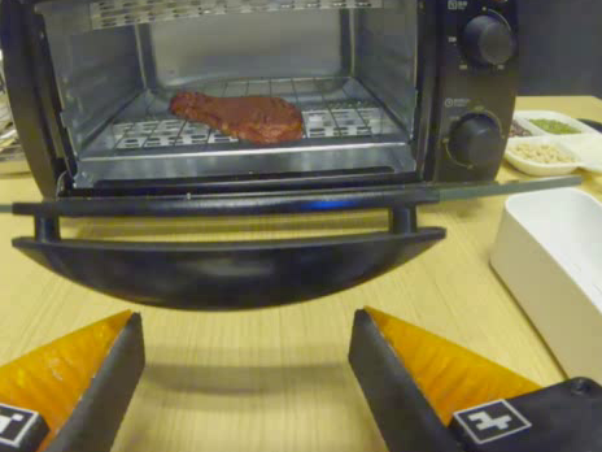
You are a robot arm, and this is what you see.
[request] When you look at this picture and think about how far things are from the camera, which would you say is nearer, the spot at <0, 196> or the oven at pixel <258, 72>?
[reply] the spot at <0, 196>
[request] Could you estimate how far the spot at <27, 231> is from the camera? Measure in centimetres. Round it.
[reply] 28 centimetres
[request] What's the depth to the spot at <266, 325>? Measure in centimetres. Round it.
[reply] 22 centimetres
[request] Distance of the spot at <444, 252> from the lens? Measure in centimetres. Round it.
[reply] 27 centimetres
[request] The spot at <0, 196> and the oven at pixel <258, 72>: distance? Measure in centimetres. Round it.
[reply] 32 centimetres
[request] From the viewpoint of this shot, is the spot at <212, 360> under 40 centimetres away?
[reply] yes
